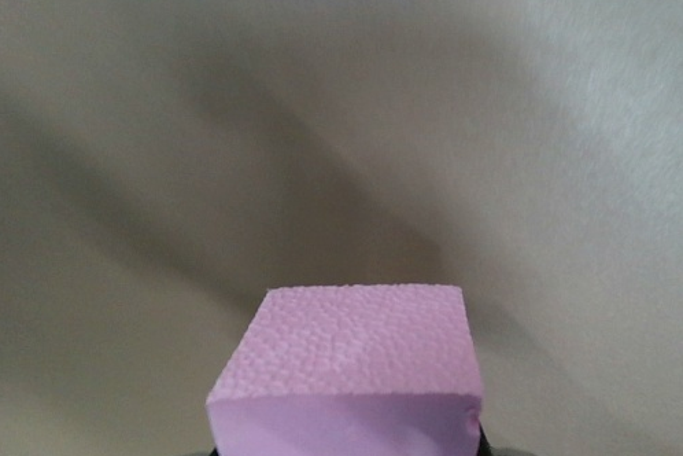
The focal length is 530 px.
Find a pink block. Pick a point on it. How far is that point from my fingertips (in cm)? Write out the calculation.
Where the fingertips would meet: at (360, 418), depth ≈ 16.4 cm
Pink block: at (344, 400), depth ≈ 11.1 cm
Ahead = object depth − fingertip depth = 11.1 − 16.4 = -5.3 cm
Right of the fingertips ≈ 0.0 cm
Down from the fingertips ≈ -2.3 cm
Straight-line distance = √(ahead² + right² + down²) = √((-5.3)² + 0.0² + (-2.3)²) = 5.8 cm
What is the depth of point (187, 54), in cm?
18.5
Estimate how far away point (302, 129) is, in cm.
18.8
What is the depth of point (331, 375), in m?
0.117
